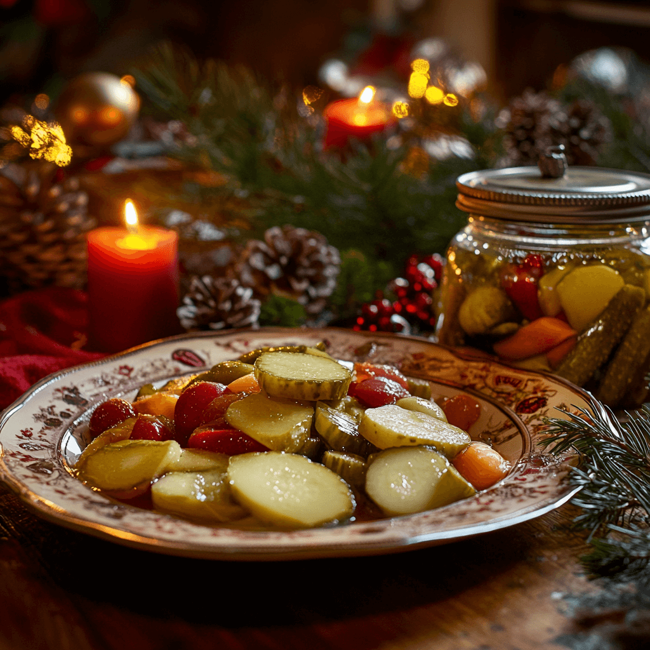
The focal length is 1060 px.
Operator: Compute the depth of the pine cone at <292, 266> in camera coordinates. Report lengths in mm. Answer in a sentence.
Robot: Seen from the camera, the pine cone at <292, 266> lies at a depth of 626 mm.
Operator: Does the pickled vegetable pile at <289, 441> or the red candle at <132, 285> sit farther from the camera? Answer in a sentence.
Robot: Comparing how far the pickled vegetable pile at <289, 441> and the red candle at <132, 285> are from the camera, the farther is the red candle.
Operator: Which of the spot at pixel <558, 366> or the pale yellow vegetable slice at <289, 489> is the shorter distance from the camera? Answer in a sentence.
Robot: Comparing the spot at pixel <558, 366> and the pale yellow vegetable slice at <289, 489>, the smaller distance from the camera belongs to the pale yellow vegetable slice at <289, 489>.
